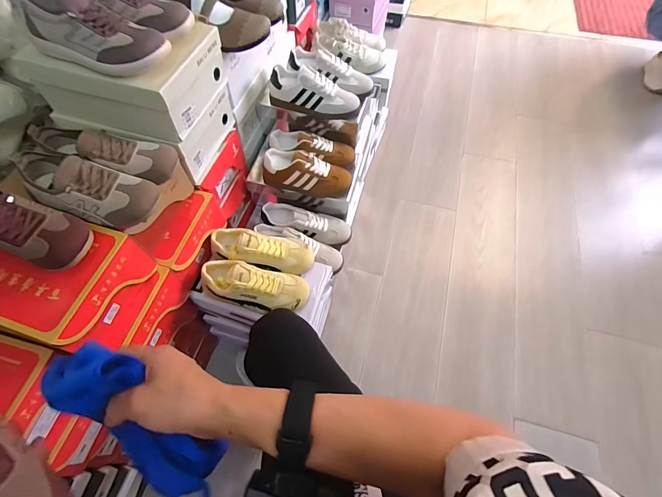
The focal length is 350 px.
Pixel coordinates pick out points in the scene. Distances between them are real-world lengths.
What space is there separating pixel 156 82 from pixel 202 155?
197 millimetres

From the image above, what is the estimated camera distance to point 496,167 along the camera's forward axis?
133.2 centimetres

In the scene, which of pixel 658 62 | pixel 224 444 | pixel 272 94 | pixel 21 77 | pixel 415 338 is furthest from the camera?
pixel 658 62

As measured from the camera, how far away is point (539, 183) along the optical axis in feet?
4.242

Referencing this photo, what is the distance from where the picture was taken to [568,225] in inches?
47.16

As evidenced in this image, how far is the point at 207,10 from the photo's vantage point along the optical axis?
673mm

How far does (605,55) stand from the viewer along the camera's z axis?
5.331 ft

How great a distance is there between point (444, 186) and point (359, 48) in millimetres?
565

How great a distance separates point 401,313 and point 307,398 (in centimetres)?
80.5

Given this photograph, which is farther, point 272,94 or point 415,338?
point 415,338

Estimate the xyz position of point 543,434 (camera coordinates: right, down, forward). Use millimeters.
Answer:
(528, 461, 890)

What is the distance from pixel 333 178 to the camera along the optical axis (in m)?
0.851

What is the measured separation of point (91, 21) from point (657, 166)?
5.895ft

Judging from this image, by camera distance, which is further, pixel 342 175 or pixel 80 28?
pixel 342 175

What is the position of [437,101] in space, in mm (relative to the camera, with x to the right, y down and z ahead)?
(463, -641, 1516)

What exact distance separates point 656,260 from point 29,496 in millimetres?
1559

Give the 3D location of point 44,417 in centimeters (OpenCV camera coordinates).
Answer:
(-43.5, 25.6, 52.9)

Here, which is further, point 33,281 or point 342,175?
point 342,175

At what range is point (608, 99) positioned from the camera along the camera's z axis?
1501mm

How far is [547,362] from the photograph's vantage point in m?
0.984

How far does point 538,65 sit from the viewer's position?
162.9 centimetres

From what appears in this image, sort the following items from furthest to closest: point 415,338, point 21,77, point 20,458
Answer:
point 415,338 → point 21,77 → point 20,458

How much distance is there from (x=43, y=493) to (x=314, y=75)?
0.835 meters
